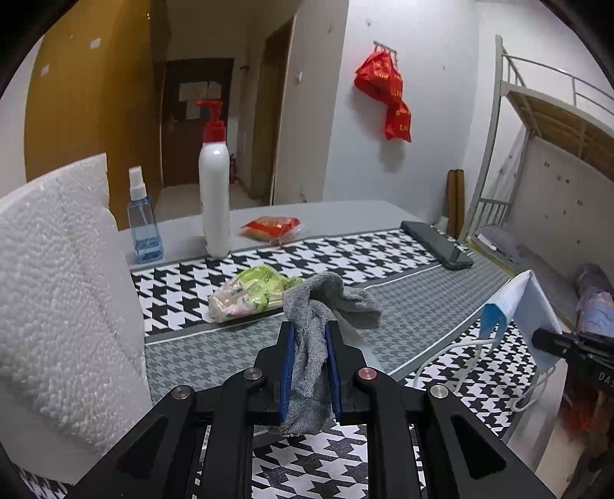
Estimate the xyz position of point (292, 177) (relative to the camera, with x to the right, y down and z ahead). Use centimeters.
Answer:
(-12.8, -68.9, 172.2)

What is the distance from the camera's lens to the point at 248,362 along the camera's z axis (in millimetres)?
178

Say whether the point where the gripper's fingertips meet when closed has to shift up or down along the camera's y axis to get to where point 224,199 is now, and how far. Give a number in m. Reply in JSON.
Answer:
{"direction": "up", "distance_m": 0.115}

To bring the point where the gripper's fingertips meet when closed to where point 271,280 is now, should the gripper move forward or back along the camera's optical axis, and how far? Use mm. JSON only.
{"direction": "forward", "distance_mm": 98}

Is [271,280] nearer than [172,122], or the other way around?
[271,280]

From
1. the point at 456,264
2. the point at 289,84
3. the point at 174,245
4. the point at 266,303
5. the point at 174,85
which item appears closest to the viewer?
the point at 266,303

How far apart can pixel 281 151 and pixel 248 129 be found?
1.18 m

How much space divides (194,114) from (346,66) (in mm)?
2812

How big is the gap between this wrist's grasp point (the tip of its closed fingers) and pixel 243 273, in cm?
11.7

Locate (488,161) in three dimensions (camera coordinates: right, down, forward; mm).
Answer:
(1004, -589, 935)

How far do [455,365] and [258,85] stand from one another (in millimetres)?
2919

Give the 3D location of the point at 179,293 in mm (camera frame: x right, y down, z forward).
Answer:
(-144, 30, 233)

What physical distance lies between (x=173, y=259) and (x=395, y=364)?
295mm

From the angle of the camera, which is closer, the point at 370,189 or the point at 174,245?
the point at 174,245

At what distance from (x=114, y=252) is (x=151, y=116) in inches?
118.18

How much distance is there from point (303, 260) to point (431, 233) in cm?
28.9

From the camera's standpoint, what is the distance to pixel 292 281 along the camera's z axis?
0.24 m

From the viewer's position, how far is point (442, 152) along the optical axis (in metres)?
1.64

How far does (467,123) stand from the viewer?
1582mm

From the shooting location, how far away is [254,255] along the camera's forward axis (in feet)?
1.03

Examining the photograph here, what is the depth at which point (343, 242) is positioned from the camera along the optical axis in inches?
14.72

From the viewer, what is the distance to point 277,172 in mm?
1968

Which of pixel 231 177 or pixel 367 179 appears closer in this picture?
pixel 367 179

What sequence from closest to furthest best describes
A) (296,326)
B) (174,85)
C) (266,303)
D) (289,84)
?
(296,326) < (266,303) < (289,84) < (174,85)

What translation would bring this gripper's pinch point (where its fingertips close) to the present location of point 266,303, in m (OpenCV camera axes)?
(-0.039, -0.001, 0.083)

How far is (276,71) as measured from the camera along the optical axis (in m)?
1.93

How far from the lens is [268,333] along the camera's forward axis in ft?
0.68
